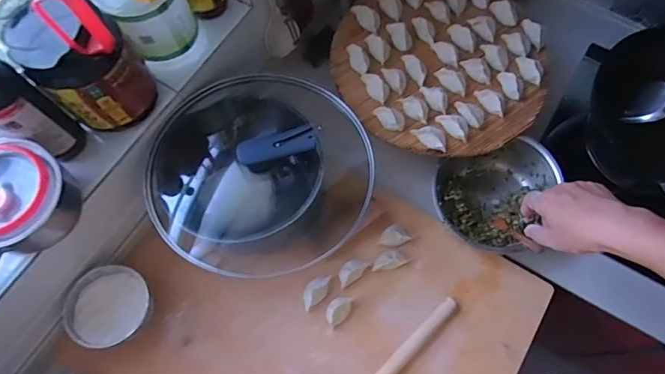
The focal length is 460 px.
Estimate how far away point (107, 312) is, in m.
0.67
